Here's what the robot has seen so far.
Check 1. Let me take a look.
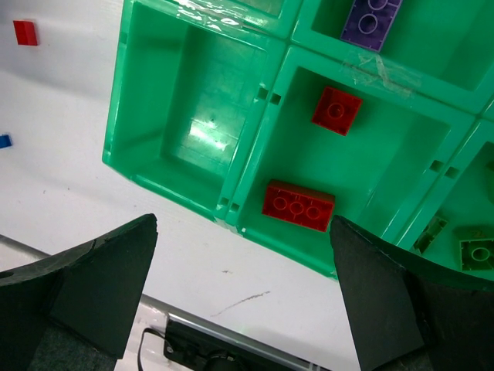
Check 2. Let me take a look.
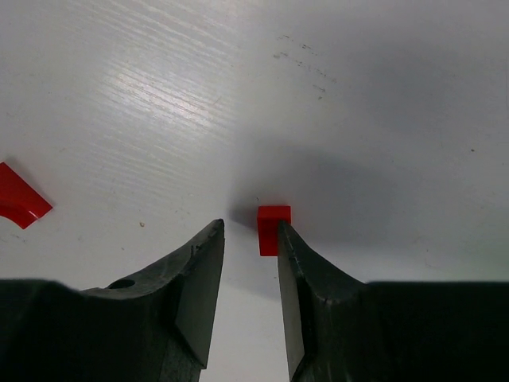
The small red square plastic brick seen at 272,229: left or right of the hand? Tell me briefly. Pretty sure it's right.
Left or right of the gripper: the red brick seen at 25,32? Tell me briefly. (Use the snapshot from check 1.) Left, no doubt.
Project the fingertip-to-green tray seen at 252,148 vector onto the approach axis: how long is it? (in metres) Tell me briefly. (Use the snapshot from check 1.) 0.079 m more.
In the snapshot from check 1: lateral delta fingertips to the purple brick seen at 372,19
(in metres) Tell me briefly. Approximately 0.090 m right.
